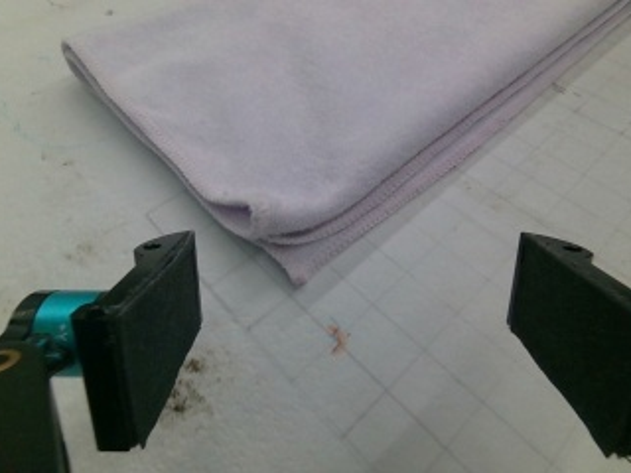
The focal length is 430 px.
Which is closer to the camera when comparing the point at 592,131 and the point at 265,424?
the point at 265,424

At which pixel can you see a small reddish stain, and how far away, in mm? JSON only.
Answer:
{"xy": [336, 337], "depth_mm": 150}

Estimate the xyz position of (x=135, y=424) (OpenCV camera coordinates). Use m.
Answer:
(-0.030, 0.031, 0.070)

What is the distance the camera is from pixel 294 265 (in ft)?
0.542

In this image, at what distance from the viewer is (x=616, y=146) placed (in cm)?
20.5

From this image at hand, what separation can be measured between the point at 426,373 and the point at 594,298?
0.252 feet

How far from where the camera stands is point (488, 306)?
157 millimetres

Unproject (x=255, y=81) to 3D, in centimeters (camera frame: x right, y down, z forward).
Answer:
(-3.0, -7.8, 21.6)

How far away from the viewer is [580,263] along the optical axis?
0.084 meters

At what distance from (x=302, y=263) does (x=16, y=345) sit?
0.109 meters

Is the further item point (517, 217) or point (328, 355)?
point (517, 217)

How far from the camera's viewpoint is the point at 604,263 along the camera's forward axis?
16.7cm

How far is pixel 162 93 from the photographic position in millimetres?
210

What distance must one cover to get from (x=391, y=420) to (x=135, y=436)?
0.087 metres

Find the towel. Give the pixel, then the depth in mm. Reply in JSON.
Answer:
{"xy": [340, 119], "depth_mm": 198}

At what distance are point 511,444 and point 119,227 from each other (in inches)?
6.48

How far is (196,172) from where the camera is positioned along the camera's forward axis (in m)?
0.180

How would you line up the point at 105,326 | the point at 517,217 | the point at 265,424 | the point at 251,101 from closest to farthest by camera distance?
the point at 105,326 → the point at 265,424 → the point at 517,217 → the point at 251,101

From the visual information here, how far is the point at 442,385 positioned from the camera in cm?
14.0
